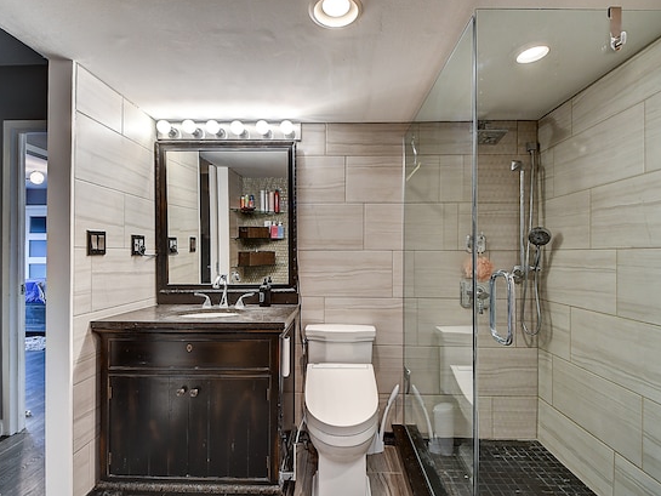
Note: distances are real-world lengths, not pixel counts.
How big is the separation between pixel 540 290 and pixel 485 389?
427mm

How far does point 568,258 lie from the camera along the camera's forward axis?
5.30 feet

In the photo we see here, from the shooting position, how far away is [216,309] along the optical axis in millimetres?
2666

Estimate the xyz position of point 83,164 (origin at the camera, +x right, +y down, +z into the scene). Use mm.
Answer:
(-1154, -390, 2027)

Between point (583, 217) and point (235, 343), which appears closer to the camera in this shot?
point (583, 217)

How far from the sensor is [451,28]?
170 centimetres

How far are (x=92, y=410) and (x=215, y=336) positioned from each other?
0.69m

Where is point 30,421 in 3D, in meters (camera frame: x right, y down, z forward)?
(-2.07, 1.20, 3.00)

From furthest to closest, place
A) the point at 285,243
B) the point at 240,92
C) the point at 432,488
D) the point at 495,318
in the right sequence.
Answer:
1. the point at 285,243
2. the point at 240,92
3. the point at 432,488
4. the point at 495,318

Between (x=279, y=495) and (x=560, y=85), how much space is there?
216cm

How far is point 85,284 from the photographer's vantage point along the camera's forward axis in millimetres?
2042

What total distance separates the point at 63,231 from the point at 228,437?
48.3 inches

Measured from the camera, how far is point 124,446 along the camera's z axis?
2118 millimetres

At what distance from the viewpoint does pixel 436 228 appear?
208 cm

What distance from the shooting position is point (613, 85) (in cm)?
153

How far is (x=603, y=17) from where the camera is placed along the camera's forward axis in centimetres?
145

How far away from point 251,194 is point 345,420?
152cm

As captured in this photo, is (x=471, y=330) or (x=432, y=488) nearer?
(x=471, y=330)

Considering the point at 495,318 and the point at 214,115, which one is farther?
the point at 214,115

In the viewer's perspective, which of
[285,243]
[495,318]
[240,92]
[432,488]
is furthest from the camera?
[285,243]

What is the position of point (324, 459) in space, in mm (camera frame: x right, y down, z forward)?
(-29, 1020, 2079)

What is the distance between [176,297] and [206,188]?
0.74 m

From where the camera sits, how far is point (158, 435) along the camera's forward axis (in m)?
2.12
